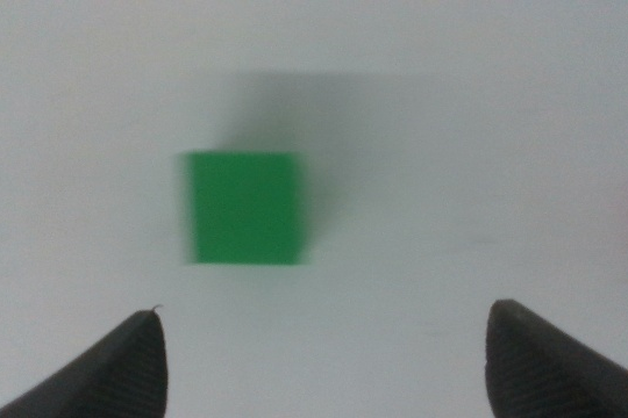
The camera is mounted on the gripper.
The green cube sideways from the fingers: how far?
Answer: 3.1 centimeters left.
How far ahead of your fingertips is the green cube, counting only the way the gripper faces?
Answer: ~11.1 centimeters.
